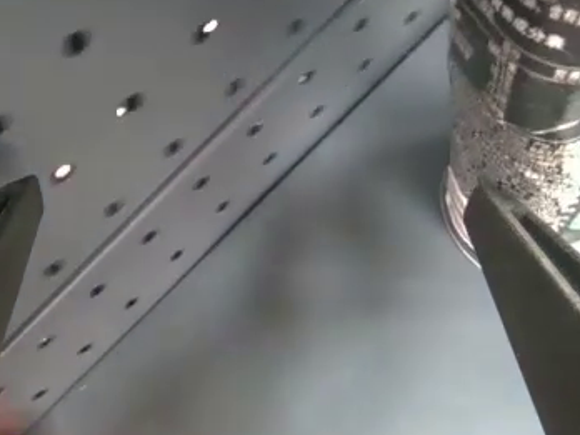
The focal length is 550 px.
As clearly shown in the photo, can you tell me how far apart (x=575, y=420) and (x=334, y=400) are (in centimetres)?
10.0

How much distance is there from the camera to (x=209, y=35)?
0.460ft

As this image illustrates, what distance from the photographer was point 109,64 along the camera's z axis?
0.122m

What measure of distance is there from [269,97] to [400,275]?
0.247ft

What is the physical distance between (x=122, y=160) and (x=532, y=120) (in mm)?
97

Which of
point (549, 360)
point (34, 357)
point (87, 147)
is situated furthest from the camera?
point (34, 357)

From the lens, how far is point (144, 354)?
199 millimetres

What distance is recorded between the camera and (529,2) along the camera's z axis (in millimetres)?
87

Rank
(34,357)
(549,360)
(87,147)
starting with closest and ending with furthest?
1. (549,360)
2. (87,147)
3. (34,357)

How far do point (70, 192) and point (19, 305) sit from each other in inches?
1.60

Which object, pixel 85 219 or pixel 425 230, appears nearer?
pixel 85 219

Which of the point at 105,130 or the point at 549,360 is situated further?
the point at 105,130

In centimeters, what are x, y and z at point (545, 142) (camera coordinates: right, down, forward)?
(4.9, -1.5, 11.5)

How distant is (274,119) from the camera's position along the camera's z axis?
184 mm

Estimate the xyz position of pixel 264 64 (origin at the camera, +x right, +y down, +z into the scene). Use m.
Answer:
(-0.008, -0.045, 0.163)

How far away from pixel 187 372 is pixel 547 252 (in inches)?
5.12

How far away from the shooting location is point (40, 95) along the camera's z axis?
11.4 cm

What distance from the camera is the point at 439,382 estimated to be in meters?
0.181

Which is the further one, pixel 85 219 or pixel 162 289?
pixel 162 289

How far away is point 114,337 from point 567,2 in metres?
0.173

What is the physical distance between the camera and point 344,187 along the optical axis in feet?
0.682

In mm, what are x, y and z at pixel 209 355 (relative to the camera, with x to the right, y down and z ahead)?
(-29, 50, 194)

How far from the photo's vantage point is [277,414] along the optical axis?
18.4cm
